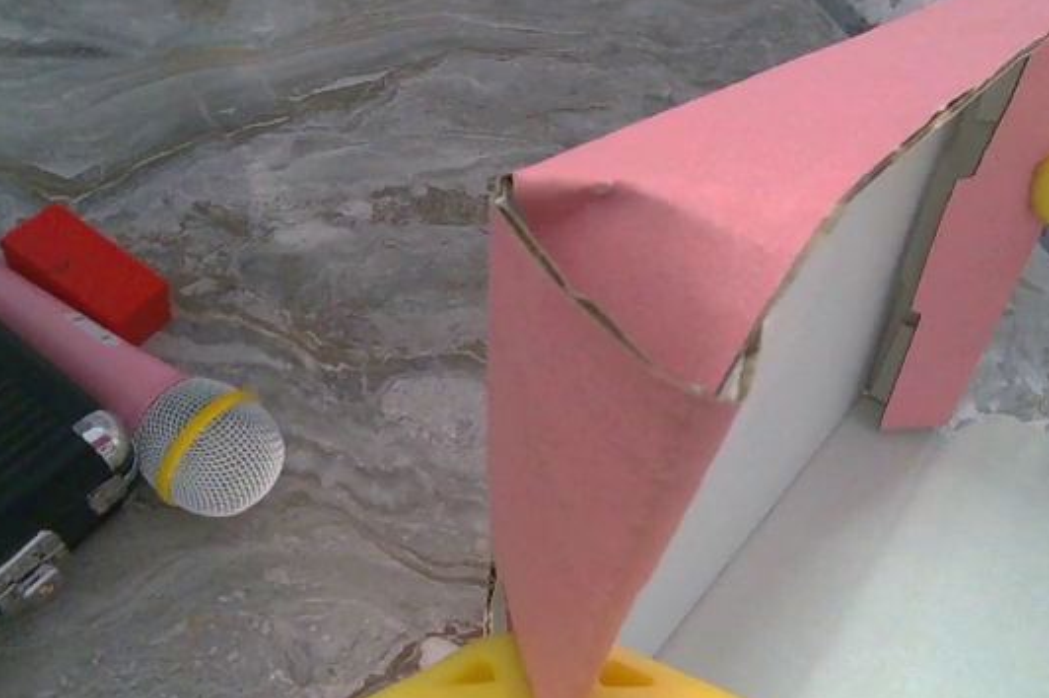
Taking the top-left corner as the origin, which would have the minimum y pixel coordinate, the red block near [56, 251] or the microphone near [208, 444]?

The red block.

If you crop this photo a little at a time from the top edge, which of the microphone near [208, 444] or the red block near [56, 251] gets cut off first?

The red block.

